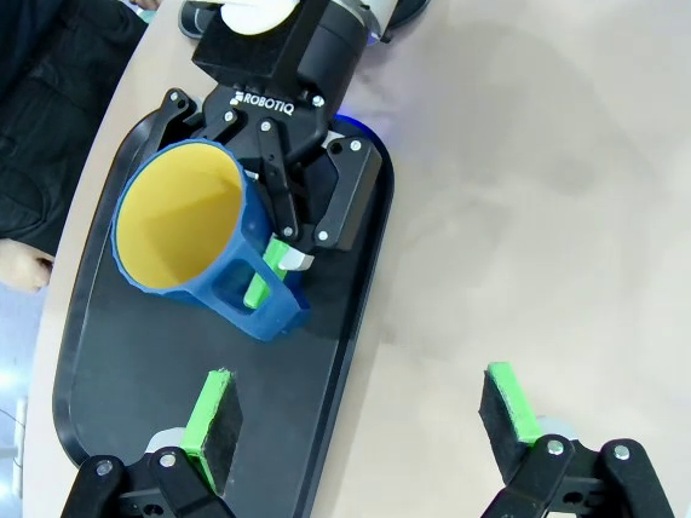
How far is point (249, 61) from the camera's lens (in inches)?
7.54

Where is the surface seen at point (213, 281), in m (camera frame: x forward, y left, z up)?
(0.187, 0.058, -0.010)

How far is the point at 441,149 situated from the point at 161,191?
7.70 inches

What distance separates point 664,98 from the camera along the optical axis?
27.2 centimetres

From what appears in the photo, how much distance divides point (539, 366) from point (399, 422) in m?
0.10

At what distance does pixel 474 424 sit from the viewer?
26.6 centimetres

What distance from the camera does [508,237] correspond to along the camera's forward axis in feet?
0.94

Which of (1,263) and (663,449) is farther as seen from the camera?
(1,263)

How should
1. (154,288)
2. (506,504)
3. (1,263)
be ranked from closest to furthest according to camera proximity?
1. (506,504)
2. (154,288)
3. (1,263)

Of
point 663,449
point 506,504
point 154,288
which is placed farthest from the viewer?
point 663,449

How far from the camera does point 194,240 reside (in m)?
0.25

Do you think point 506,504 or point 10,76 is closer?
point 506,504

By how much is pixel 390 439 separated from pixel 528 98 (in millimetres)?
270

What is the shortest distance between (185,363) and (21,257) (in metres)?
0.34

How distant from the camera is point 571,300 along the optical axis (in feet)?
0.87

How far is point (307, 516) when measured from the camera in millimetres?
266

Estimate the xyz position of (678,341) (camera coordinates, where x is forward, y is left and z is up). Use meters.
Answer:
(0.239, -0.232, -0.059)

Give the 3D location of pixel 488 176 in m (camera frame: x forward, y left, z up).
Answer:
(0.297, -0.101, 0.059)

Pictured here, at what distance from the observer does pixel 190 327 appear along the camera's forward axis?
0.33 metres

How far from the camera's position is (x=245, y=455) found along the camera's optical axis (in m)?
0.29

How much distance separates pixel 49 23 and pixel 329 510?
547 millimetres

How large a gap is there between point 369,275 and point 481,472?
0.504 feet

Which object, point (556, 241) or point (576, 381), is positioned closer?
point (576, 381)
